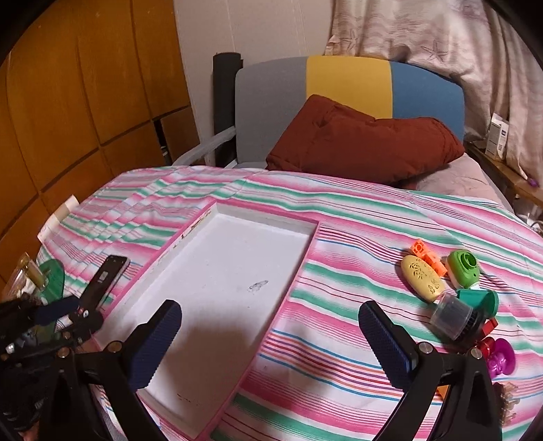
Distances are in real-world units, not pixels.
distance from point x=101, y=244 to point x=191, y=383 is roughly 389 millimetres
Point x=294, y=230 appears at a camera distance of 316 millimetres.
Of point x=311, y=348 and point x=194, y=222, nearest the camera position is point x=311, y=348.
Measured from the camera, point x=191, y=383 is 154 millimetres away.
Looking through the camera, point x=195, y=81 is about 1186 millimetres away.
